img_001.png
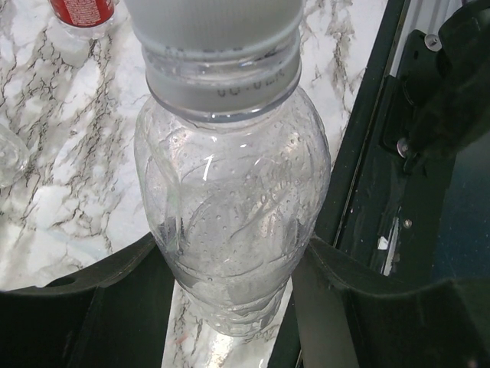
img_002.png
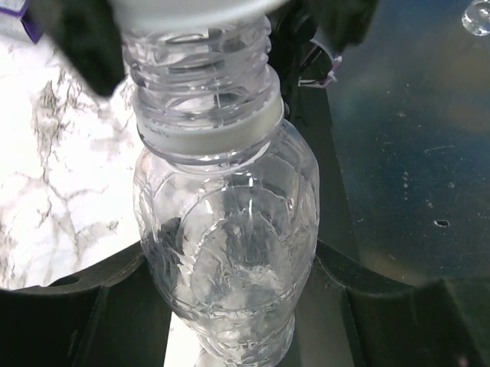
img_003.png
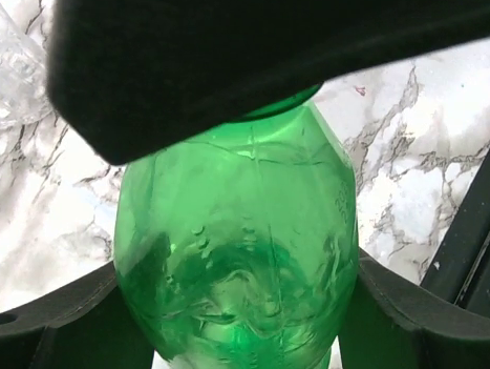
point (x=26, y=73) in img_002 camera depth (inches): 14.4
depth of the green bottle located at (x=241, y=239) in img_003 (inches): 3.2
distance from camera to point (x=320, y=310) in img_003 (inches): 3.6
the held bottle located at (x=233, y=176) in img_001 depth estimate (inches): 2.7
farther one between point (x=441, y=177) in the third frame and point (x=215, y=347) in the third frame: point (x=441, y=177) in the third frame
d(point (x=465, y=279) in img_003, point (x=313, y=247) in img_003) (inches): 10.4
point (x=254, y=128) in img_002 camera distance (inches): 2.9
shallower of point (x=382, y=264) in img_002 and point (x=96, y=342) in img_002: point (x=96, y=342) in img_002
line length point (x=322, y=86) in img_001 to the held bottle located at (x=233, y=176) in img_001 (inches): 13.9
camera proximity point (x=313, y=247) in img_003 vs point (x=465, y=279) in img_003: point (x=313, y=247) in img_003
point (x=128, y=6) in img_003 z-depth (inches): 1.4
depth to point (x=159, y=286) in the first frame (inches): 4.3
